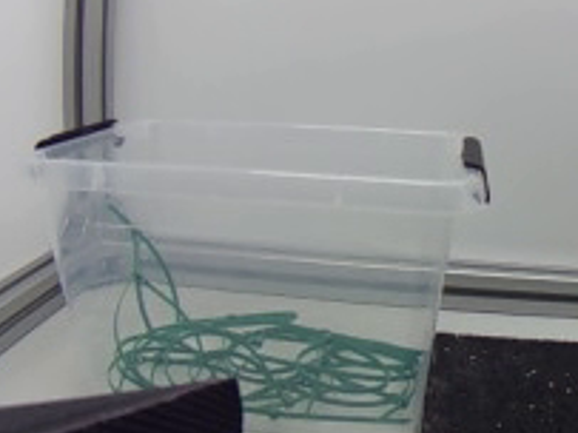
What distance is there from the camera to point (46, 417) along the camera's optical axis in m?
0.070

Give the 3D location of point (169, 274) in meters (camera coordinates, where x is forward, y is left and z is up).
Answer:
(0.372, 0.071, -0.033)

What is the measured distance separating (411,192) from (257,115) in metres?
0.356

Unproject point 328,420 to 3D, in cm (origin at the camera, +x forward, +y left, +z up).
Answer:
(37.8, -2.1, -12.3)

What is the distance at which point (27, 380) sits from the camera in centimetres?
45.6

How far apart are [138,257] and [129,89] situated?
0.355m

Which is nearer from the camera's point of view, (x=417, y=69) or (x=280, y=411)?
(x=280, y=411)

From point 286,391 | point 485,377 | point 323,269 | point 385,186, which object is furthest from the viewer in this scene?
point 485,377

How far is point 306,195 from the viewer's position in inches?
13.02

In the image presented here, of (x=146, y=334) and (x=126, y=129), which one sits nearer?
(x=146, y=334)

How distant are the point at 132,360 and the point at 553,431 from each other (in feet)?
0.895

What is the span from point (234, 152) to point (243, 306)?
0.174 metres

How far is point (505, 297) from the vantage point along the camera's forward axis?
58.4cm

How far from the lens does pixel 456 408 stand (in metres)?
0.402

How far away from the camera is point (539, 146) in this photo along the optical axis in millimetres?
582

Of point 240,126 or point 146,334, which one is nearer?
point 146,334

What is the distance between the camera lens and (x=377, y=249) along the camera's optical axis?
1.097 ft

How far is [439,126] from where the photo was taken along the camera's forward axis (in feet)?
1.978

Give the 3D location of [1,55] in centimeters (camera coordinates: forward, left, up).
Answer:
(53.6, 26.8, 14.2)

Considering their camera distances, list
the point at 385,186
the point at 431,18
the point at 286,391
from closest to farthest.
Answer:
the point at 385,186 → the point at 286,391 → the point at 431,18

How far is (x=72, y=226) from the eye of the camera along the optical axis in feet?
1.256

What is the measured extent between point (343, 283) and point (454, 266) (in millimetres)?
296

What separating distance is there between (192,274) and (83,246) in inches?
2.93
